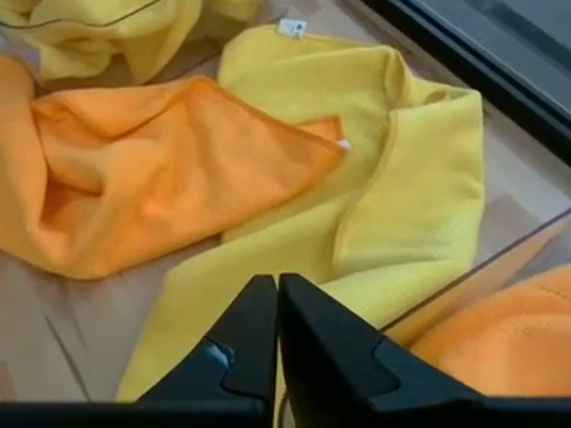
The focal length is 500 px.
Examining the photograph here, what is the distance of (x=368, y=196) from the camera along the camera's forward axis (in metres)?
0.322

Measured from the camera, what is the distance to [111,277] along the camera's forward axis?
1.059 feet

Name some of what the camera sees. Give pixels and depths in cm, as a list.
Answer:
- strip (396, 173): 32.4 cm
- central orange cloth (111, 165): 30.8 cm

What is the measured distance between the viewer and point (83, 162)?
0.317 meters

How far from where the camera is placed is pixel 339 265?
308mm

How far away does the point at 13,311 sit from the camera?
1.014ft

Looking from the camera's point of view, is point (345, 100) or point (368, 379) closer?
point (368, 379)

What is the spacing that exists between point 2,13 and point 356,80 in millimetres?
277

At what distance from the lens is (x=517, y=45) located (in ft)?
5.309

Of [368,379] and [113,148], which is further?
[113,148]

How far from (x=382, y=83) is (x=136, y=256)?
22.8 centimetres

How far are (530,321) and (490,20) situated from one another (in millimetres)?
1659

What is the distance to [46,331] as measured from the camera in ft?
0.997

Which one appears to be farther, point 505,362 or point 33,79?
point 33,79

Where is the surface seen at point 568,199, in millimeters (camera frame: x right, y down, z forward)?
(193, -10, 362)

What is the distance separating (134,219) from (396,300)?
0.187 m

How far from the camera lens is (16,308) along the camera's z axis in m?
0.310

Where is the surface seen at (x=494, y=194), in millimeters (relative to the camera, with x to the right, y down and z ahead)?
(144, -13, 362)
